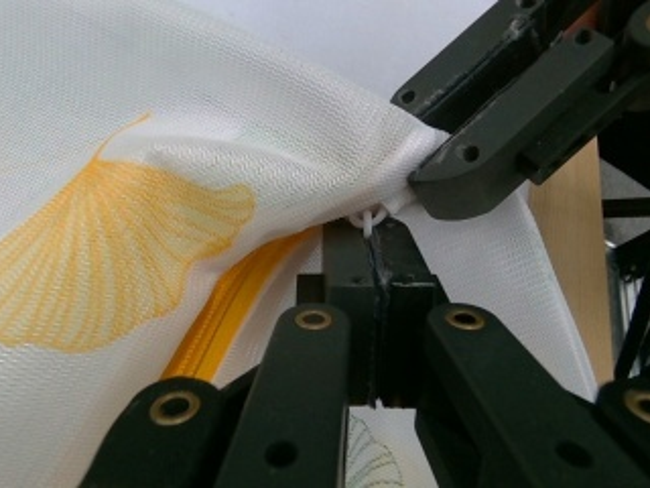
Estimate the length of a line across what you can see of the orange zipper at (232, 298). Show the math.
Actual size ≈ 1.1 cm
Edge pixels: (216, 286), (249, 310)
Apparent size = sqrt((249 - 216)^2 + (310 - 286)^2) = 41 px
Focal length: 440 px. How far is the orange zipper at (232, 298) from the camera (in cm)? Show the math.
Distance = focal length * actual size / apparent size = 440 * 1.1 / 41 = 11.8 cm
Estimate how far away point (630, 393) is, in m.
0.062
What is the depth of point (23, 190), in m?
0.118
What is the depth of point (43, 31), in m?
0.148
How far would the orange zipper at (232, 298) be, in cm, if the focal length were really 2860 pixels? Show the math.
Distance = focal length * actual size / apparent size = 2860 * 1.1 / 41 = 76.7 cm
